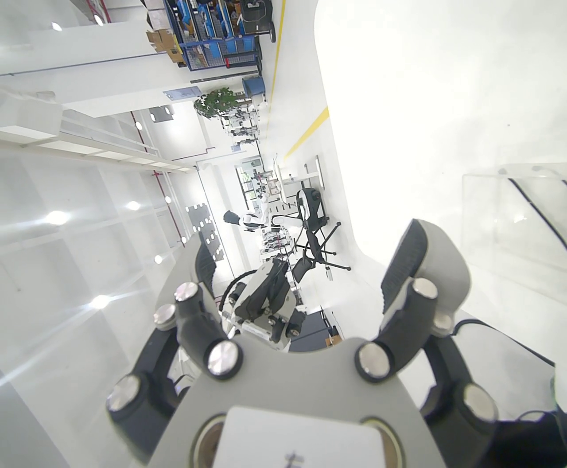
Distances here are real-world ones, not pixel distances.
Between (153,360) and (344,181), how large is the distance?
517 mm

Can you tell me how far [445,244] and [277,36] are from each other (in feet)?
13.150

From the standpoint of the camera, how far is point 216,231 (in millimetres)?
6977

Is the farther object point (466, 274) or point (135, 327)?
point (135, 327)

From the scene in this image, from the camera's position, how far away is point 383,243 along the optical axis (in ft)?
1.388

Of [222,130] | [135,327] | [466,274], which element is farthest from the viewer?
[222,130]

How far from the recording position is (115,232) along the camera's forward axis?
4.649 m

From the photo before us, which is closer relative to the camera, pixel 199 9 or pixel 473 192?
pixel 473 192

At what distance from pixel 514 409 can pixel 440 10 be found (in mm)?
1584

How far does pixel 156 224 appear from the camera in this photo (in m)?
5.762

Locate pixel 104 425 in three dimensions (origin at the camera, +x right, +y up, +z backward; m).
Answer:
(-3.404, -3.591, -3.384)

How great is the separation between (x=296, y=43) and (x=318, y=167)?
149.7cm

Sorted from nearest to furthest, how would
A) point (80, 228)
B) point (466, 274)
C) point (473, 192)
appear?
point (466, 274)
point (473, 192)
point (80, 228)

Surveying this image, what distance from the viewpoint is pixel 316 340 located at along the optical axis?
4.256 metres

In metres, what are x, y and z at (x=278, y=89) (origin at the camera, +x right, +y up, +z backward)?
(-0.412, 2.453, -3.736)

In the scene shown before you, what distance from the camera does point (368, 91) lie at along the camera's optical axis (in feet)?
1.118

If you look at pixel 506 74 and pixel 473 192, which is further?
pixel 473 192

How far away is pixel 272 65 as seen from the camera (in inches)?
146.36

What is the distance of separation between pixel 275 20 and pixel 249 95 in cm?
210.0

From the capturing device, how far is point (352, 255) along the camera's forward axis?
2500 mm

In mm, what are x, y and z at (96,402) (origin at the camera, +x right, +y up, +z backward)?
(-3543, -3184, -3390)

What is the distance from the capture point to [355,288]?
2706mm

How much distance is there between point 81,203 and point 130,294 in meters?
2.208
